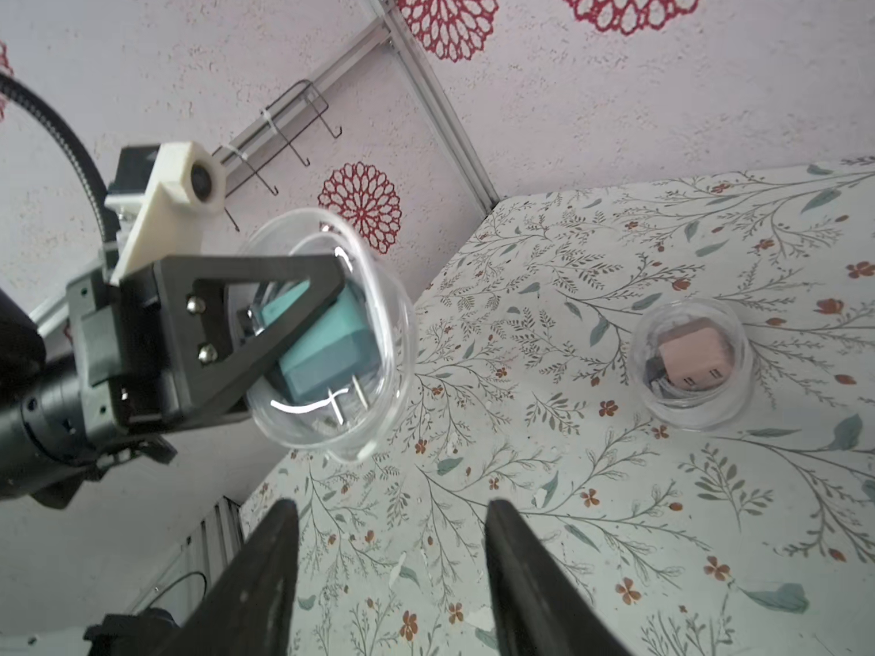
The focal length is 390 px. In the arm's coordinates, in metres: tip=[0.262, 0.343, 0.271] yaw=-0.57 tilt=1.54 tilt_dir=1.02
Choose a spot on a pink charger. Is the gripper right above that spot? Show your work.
Pink charger: at (691, 363)
Going straight down, the gripper lands: below the image
Gap right in the image ~ 0.133 m
Gap up in the image ~ 0.193 m
Image right, in the arm's axes = (cos(yaw), sin(yaw)) = (cos(-0.57), sin(-0.57)) = (0.842, -0.540)
Image up, in the arm's axes = (-sin(yaw), cos(yaw)) = (0.540, 0.842)
Move = gap right * image right + gap up * image up = 0.133 * (0.842, -0.540) + 0.193 * (0.540, 0.842) = (0.216, 0.091) m
New position = tip + move = (0.262, 0.343) + (0.216, 0.091) = (0.478, 0.434) m
Length of the move = sqrt(0.216**2 + 0.091**2) = 0.234 m
Lined up (within 0.02 m)? 0.234 >= 0.02, so no
